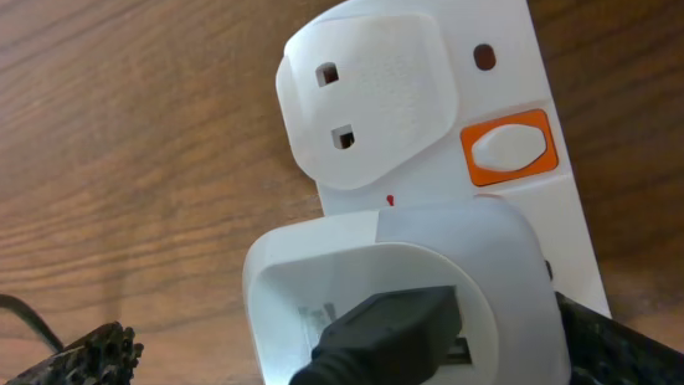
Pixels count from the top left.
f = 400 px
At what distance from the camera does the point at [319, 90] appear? About 11.4 cm
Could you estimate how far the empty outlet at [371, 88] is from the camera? About 10.9 cm
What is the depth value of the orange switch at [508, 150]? About 10.4 cm
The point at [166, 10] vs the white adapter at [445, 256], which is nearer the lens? The white adapter at [445, 256]
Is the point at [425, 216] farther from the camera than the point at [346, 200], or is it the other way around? The point at [346, 200]
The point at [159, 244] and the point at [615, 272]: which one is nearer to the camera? The point at [615, 272]
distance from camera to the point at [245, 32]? About 15.6 cm
